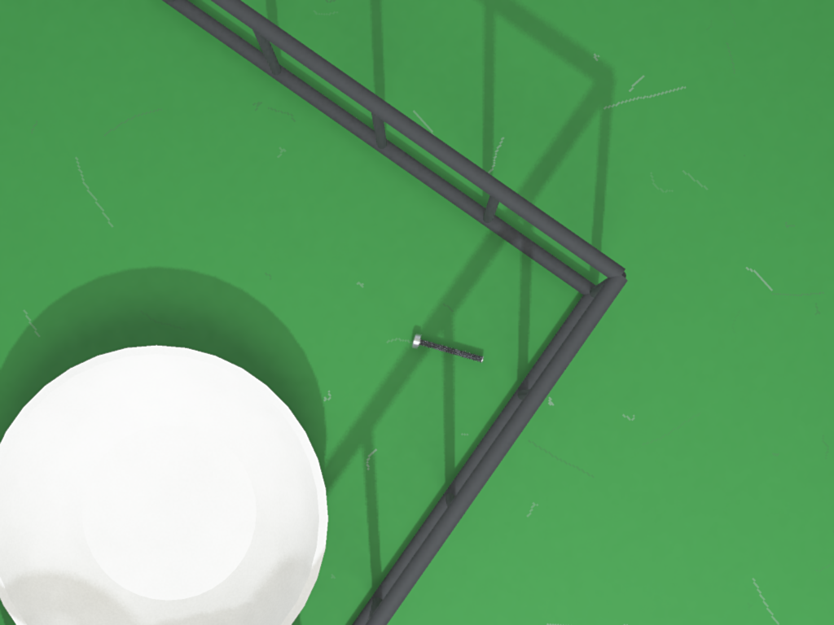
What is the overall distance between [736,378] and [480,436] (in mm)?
99

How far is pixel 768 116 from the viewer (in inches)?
24.04

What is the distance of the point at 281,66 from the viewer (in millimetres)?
607

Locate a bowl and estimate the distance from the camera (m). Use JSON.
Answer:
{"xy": [158, 497], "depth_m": 0.599}

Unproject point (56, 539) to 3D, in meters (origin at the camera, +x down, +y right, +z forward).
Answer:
(0.084, -0.133, 0.591)

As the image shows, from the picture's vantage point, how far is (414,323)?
0.607 meters

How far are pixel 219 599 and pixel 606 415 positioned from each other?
160mm

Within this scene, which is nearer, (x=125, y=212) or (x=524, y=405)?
(x=524, y=405)

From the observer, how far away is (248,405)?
1.913 ft

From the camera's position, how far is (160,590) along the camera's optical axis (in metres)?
0.597

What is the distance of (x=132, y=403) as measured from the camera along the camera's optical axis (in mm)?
593

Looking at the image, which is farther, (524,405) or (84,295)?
(84,295)

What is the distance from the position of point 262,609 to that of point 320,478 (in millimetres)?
55

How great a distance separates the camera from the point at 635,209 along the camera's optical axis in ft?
1.997

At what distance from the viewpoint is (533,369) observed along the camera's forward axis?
60.0 cm

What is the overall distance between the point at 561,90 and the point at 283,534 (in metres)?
0.198

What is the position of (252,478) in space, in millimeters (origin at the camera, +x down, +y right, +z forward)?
(62, -62, 599)
